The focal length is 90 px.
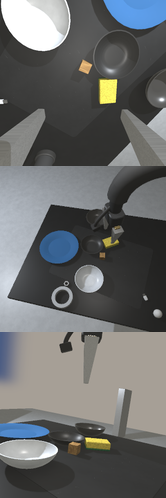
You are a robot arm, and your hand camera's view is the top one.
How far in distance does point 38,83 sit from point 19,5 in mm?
215

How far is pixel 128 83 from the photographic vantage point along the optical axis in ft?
1.13

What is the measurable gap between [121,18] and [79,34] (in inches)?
5.01

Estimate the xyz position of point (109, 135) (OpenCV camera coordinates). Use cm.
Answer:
(12.8, 24.5, 43.5)

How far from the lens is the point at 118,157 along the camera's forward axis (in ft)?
4.83

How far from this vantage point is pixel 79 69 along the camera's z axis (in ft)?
0.96

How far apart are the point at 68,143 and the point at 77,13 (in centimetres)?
51.0

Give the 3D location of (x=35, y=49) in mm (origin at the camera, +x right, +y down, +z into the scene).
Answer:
(-124, -90, 260)

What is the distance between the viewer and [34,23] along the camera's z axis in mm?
272

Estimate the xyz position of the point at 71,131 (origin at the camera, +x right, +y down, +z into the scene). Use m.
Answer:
(-0.046, 0.211, 0.419)

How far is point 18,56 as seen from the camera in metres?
0.31

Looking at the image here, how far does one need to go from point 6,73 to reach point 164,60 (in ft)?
1.77

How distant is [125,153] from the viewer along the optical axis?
1442mm

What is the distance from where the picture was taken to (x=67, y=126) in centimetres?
40.9

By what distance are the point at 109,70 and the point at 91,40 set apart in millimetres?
112

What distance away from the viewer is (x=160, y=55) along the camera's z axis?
310 mm

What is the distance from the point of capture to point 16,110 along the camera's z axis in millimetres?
377
